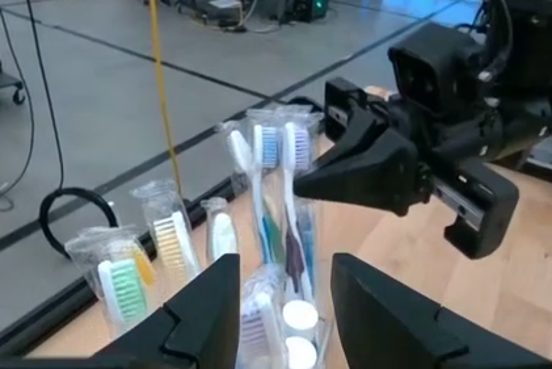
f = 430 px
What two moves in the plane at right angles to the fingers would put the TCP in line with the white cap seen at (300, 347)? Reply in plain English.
Needs 0.8 inches right and 4.3 inches down to point at the white cap seen at (300, 347).
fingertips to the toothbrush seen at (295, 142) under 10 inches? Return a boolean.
true
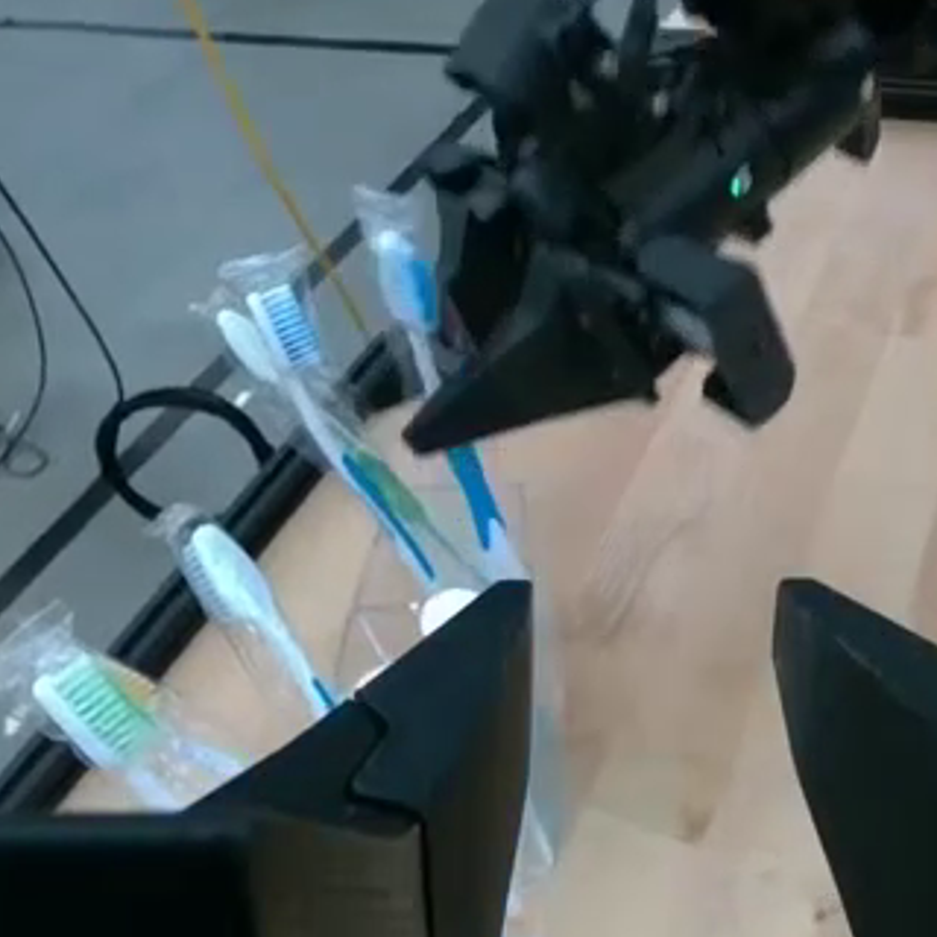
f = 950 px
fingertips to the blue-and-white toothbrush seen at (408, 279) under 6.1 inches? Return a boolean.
false
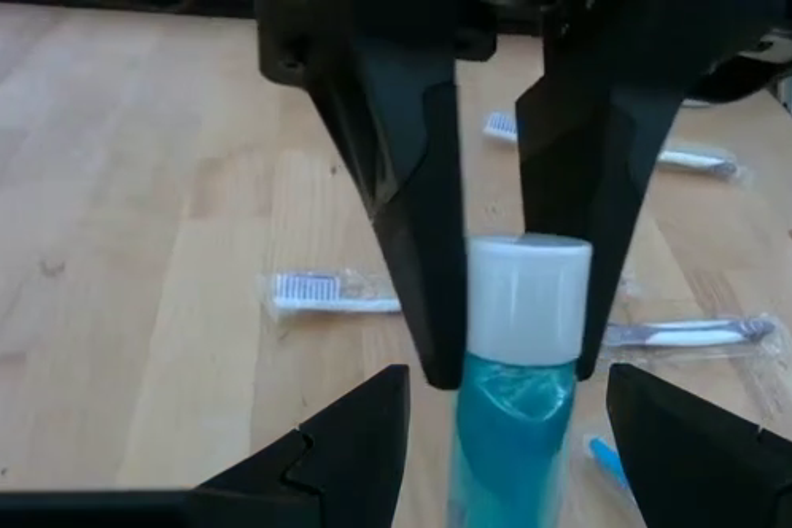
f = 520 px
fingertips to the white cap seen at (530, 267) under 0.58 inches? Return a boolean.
false
